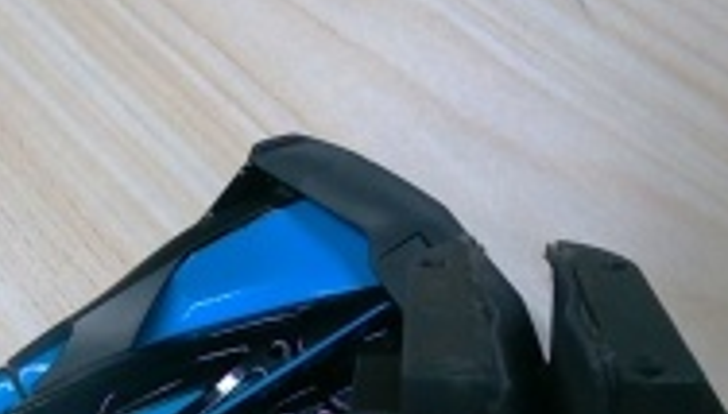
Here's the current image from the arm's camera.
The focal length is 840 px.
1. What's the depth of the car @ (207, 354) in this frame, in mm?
Roughly 108 mm.
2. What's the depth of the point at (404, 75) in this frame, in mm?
Roughly 179 mm.
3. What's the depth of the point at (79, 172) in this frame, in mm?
Roughly 176 mm.
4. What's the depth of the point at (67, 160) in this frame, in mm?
Roughly 178 mm.
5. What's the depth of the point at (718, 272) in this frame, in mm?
Roughly 147 mm.
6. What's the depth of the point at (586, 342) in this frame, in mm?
Roughly 80 mm.
